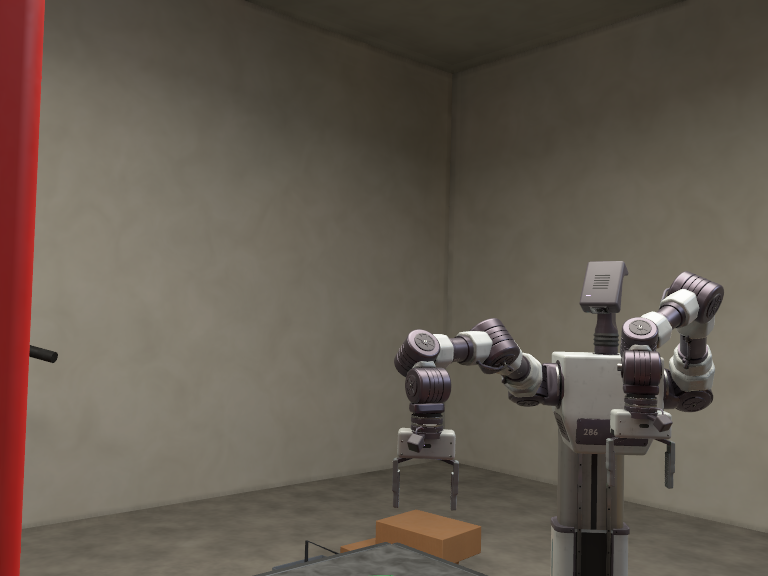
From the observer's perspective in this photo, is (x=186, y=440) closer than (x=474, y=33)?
Yes

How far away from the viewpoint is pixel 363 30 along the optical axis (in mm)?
6650

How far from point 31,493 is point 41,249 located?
166.6cm

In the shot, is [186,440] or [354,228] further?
[354,228]

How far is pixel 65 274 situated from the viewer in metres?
5.08

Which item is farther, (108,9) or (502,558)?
(108,9)

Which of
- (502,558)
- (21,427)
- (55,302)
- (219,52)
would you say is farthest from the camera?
(219,52)

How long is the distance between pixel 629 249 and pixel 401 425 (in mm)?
2778

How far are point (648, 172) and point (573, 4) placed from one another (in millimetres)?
1528

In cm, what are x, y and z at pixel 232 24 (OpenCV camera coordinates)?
(-125.8, -218.7, 599.4)

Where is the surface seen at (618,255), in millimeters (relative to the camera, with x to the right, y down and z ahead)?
(2016, -279, 6208)

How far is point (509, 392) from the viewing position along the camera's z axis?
1892mm

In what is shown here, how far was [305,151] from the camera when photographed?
6.47 meters

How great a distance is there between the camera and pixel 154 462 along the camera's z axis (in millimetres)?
5499

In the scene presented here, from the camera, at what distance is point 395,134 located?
23.652 ft

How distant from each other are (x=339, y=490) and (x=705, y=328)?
16.153 ft

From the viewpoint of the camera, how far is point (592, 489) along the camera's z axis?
6.638ft

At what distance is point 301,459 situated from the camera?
252.10 inches

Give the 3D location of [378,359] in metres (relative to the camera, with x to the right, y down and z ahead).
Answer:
(-0.054, 0.695, 7.023)

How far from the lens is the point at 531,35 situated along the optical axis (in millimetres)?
6667

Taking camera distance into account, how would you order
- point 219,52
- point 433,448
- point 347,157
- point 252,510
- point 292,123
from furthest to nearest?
1. point 347,157
2. point 292,123
3. point 219,52
4. point 252,510
5. point 433,448

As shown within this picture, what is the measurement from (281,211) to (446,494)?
9.222 ft

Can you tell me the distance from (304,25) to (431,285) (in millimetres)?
2825
